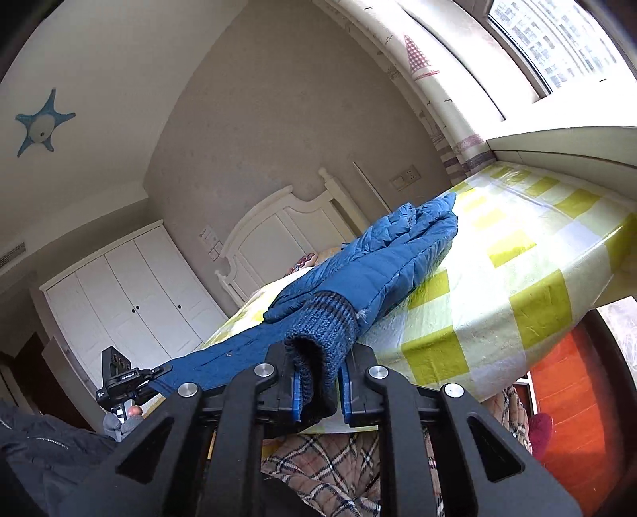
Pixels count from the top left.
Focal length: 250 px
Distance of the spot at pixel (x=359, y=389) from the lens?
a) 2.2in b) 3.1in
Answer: b)
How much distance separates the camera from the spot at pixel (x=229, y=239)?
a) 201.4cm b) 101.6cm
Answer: a)
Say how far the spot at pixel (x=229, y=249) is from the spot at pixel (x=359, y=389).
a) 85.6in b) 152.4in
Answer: a)
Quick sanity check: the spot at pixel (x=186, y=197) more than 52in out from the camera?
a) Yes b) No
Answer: a)
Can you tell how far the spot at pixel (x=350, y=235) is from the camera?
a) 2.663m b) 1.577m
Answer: b)
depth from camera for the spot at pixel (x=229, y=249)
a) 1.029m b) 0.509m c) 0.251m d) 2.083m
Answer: d)
